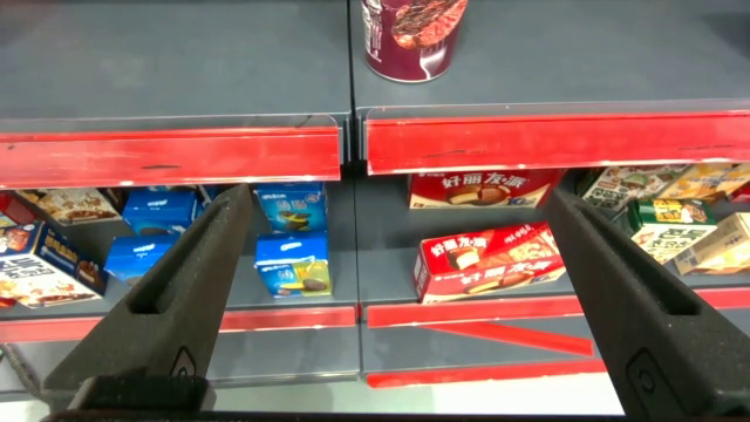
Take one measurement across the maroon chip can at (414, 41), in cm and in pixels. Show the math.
Actual size ≈ 7.7 cm
Edge pixels: (365, 41), (456, 41)
Size in the image = 456 - 365 = 91 px
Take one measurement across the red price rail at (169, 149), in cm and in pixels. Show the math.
Actual size ≈ 5.0 cm
Edge pixels: (169, 119), (170, 183)
Size in the image = √((170 - 169)² + (183 - 119)²) = 64 px
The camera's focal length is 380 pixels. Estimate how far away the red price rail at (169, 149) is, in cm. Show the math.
Distance from the camera = focal length × actual size / size in the image = 380 × 5.0 / 64 = 29.7 cm
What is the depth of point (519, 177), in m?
0.65
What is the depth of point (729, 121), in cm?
30.7
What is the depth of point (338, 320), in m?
0.63
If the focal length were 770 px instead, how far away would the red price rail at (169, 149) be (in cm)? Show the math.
Distance from the camera = focal length × actual size / size in the image = 770 × 5.0 / 64 = 60.2 cm
